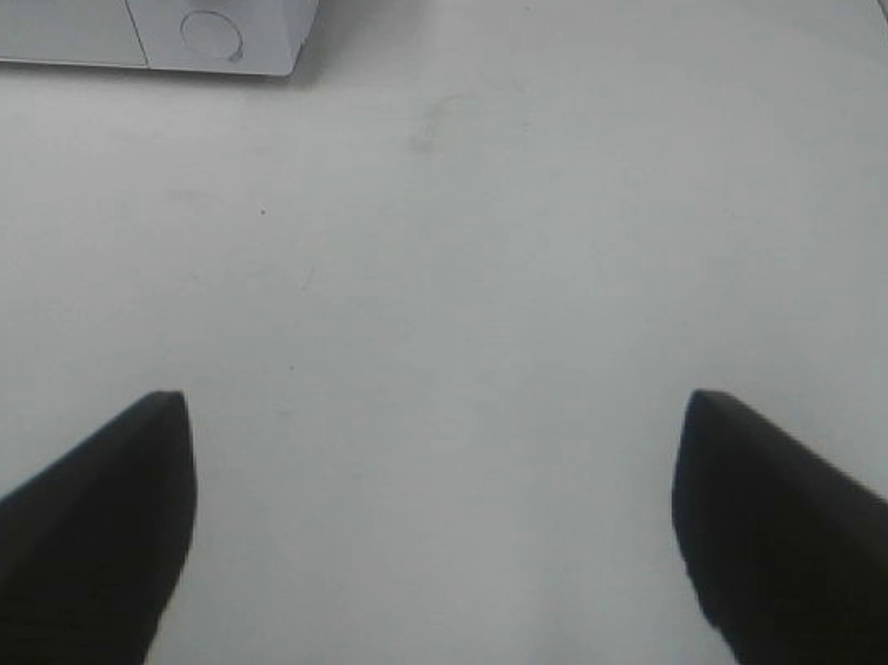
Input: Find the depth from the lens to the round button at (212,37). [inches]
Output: 20
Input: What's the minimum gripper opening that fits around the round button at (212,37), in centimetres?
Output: 4
